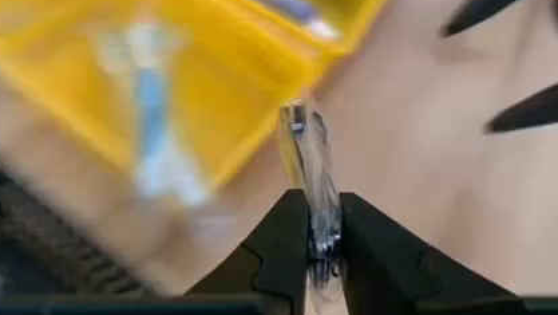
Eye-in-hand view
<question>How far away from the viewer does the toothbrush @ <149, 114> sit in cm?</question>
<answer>19.7</answer>
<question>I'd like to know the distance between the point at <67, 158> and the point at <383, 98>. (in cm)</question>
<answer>21.6</answer>
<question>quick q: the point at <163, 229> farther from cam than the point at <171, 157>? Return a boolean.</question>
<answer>true</answer>
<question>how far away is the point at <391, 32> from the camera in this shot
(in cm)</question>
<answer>36.4</answer>
